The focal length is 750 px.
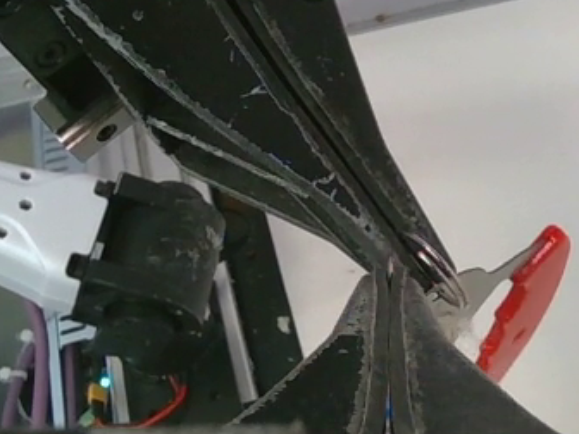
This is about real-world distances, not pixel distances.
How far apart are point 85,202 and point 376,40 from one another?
351 mm

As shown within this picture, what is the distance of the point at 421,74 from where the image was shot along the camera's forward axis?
636mm

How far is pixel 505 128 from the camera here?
1.950 feet

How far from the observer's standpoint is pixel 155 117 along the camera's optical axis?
0.586 ft

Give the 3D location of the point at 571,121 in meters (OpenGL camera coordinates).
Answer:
(0.234, 0.079, -0.589)

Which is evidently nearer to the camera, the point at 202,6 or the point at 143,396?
the point at 202,6

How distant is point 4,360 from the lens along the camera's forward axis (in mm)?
532

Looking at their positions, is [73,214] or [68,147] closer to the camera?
[68,147]

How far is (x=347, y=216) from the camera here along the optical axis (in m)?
0.162

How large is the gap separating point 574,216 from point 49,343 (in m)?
0.388

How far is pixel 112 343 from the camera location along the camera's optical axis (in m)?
0.427

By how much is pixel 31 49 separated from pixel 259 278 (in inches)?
16.03

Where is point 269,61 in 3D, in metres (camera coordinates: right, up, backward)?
(-0.003, 0.031, -0.148)

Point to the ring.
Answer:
[438, 272]

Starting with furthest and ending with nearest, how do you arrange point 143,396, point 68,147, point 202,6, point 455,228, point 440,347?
point 455,228 > point 143,396 > point 68,147 > point 202,6 > point 440,347

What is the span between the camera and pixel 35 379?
20.45 inches

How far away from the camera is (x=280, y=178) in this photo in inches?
6.48

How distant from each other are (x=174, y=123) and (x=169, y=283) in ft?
0.756
